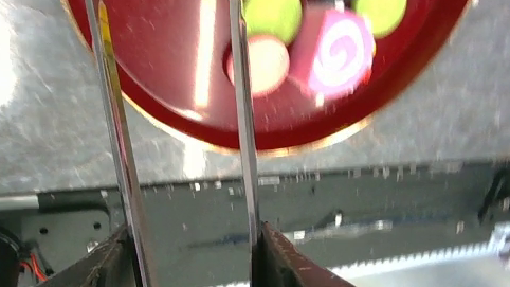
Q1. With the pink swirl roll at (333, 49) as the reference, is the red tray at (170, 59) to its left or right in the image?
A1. left

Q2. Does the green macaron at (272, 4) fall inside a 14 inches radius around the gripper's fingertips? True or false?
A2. true

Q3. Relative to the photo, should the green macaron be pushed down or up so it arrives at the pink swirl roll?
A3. down

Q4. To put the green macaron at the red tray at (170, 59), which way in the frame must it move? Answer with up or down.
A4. down

